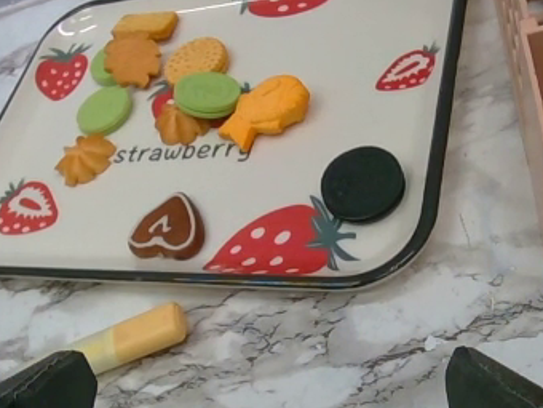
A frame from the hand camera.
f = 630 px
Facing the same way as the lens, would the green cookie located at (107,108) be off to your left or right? left
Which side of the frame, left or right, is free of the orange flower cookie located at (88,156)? right
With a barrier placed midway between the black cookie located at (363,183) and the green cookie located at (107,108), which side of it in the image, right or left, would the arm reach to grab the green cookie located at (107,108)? left
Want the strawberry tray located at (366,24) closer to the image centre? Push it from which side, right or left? right
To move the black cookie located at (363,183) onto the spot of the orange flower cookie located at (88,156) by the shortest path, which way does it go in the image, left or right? left
